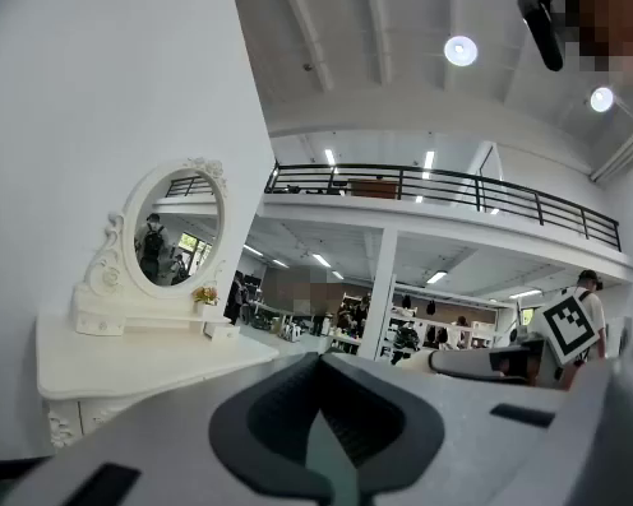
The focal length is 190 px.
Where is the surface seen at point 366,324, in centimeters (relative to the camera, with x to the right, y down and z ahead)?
(68.0, 96.5, 242.4)

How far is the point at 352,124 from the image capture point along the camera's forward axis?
11.630 ft

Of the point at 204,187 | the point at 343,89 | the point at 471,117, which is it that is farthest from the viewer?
the point at 343,89

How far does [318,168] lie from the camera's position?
369.7cm

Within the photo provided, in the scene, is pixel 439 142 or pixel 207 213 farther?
pixel 439 142

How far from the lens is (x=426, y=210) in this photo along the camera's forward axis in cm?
255.2

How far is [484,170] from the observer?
3.472 metres

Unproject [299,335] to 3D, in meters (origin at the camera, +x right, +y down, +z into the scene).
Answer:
(-0.533, 2.537, 5.511)

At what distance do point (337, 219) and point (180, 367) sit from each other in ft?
9.136

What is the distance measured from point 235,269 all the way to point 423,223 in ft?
8.435

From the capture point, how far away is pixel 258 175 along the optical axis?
4.072ft

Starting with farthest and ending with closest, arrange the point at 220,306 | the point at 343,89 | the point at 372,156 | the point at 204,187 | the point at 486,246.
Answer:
the point at 372,156 → the point at 343,89 → the point at 486,246 → the point at 220,306 → the point at 204,187

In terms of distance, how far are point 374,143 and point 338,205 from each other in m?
2.751

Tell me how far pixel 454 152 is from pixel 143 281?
589.4cm

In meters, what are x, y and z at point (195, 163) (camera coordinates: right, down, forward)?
(-0.549, -0.411, 0.749)

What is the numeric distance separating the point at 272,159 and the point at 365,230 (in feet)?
6.462

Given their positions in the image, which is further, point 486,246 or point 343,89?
point 343,89

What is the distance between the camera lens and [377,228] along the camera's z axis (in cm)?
280.1

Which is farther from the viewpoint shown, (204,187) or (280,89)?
(280,89)

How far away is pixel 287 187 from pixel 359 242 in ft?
6.176

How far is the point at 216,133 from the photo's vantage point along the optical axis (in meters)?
0.824

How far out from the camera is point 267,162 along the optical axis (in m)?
1.308

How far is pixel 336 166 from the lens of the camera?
3511 mm
